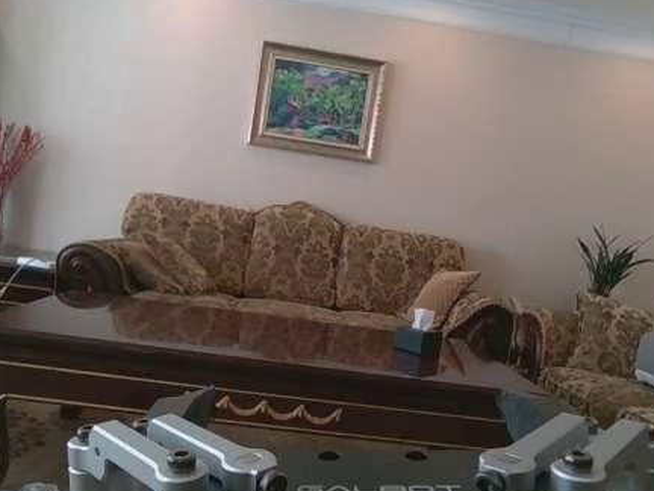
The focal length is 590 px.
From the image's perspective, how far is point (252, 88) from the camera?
3.73 metres

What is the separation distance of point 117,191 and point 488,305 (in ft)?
7.65

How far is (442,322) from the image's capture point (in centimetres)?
297.3

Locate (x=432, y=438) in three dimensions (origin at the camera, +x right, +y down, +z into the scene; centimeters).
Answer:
(31.1, 57.2, 173.5)

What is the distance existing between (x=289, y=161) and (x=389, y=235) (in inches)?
31.67

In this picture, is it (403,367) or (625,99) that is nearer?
(403,367)

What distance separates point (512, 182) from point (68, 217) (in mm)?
2821

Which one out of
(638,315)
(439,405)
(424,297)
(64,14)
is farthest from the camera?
(64,14)

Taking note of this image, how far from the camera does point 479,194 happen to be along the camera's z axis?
3.84 meters

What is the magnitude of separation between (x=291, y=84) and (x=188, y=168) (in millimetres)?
833

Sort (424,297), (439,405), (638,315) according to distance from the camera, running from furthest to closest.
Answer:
1. (424,297)
2. (638,315)
3. (439,405)

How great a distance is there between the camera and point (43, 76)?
11.944ft

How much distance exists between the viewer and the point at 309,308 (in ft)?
10.97

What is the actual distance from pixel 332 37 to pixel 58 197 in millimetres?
1977

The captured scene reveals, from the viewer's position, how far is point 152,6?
12.027ft

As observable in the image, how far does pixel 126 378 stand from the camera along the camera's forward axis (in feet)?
5.43

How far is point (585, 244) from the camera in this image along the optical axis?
3.74 meters

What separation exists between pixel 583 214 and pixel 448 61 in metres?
1.33

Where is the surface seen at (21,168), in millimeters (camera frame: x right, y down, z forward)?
(-1844, -462, 3586)

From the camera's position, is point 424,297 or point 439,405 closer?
point 439,405

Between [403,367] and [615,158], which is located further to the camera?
[615,158]

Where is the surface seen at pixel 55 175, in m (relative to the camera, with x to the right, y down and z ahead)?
(-1.680, -0.435, 3.671)

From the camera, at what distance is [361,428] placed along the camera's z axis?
67.50 inches
